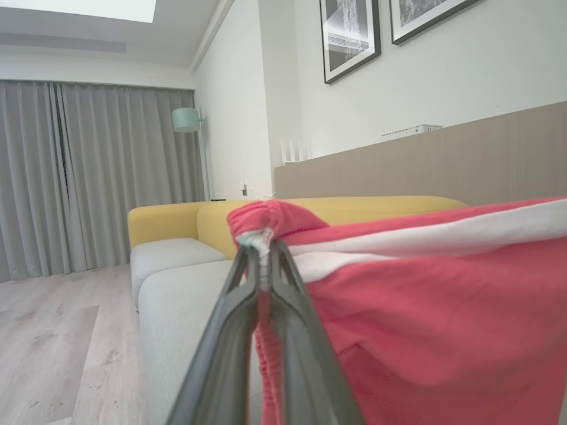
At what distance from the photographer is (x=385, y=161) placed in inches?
46.24

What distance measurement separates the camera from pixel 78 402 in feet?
3.123

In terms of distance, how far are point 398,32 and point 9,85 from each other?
354.9cm

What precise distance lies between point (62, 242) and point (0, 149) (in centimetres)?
109.9

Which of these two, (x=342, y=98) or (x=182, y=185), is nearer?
(x=342, y=98)

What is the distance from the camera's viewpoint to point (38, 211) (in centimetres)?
278.6

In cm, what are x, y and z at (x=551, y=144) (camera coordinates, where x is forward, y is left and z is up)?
(73.0, -65.3, 16.5)

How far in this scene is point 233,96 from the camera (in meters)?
2.452

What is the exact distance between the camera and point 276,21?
78.21 inches

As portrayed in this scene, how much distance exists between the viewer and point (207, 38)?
2.760 meters

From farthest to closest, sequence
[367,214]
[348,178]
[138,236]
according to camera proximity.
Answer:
[138,236], [348,178], [367,214]

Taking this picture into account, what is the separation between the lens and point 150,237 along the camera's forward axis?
99.62 inches

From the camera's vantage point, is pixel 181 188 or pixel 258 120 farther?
pixel 181 188

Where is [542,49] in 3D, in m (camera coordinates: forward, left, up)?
(0.952, -0.824, 0.519)

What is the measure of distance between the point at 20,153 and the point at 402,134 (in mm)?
3514

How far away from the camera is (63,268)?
2.877 m

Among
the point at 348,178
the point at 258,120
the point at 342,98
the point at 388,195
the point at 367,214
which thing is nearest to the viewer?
the point at 367,214

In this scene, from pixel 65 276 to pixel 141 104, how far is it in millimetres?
2084

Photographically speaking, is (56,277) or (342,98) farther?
(56,277)

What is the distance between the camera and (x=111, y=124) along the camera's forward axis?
3.132 metres

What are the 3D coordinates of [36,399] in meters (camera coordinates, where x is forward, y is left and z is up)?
(0.962, 0.937, -0.713)

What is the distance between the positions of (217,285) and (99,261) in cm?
266.1

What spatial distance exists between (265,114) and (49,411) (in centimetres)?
188.4
